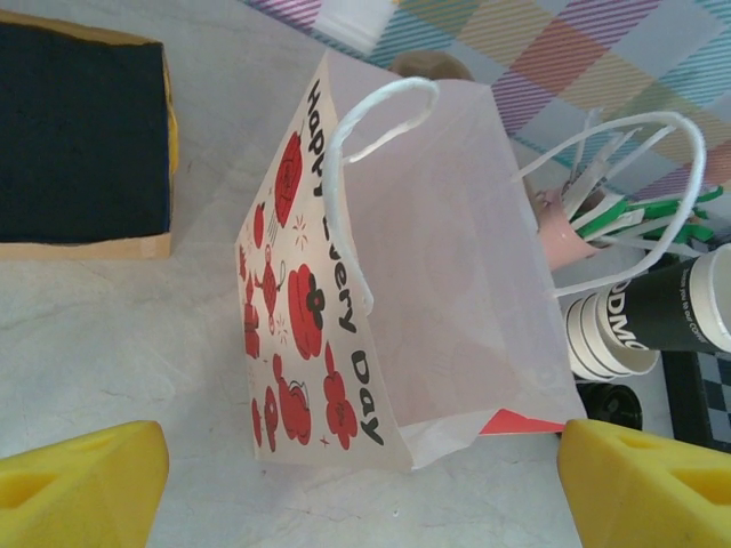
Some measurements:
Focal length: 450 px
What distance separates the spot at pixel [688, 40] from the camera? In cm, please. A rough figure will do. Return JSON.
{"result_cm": 54}

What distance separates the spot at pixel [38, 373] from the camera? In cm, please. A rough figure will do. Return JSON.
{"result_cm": 35}

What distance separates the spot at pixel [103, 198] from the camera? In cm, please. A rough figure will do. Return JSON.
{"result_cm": 38}

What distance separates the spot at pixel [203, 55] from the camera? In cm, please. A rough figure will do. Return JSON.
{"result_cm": 52}

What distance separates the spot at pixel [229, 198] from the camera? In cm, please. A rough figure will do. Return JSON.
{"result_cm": 47}

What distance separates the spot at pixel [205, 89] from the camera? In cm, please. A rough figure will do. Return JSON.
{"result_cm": 50}

